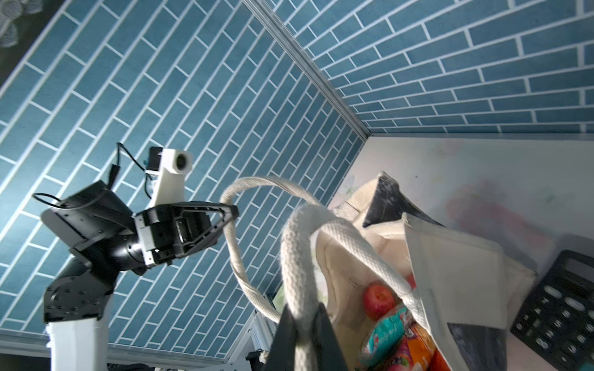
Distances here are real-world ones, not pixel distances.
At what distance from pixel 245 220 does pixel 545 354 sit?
70.8 cm

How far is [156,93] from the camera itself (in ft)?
1.78

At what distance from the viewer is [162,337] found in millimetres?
691

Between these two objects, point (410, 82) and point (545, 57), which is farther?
point (410, 82)

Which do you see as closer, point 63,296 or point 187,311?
point 63,296

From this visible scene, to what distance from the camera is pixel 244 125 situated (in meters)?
0.66

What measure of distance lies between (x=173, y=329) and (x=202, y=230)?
64.9 centimetres

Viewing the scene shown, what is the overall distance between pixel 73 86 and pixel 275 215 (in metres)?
0.60

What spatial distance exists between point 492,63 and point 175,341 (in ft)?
3.62

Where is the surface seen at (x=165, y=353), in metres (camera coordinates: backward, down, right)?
(-0.707, 0.504, -0.463)

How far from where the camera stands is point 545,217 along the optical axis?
1.213 ft

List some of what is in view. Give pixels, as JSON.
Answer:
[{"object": "black calculator", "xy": [562, 308]}]

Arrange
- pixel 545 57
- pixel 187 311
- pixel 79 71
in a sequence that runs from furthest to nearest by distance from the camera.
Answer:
pixel 187 311 → pixel 79 71 → pixel 545 57

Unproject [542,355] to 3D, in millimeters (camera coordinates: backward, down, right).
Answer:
(-298, 216, 345)

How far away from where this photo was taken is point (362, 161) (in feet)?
2.60

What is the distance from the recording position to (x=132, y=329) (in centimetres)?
64.3

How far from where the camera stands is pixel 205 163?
0.63 metres

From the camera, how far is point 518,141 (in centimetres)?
45.3
